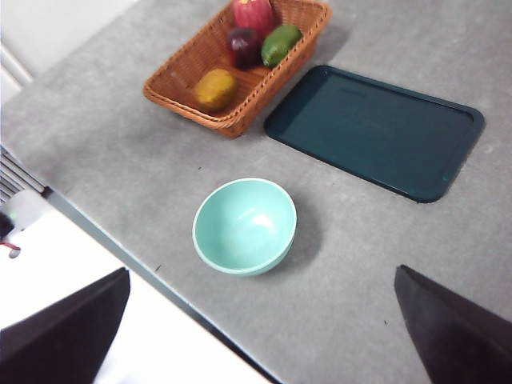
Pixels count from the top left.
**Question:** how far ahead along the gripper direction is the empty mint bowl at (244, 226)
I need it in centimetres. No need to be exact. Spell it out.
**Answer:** thirty centimetres

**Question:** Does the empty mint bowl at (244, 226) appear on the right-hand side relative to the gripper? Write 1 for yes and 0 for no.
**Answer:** 0

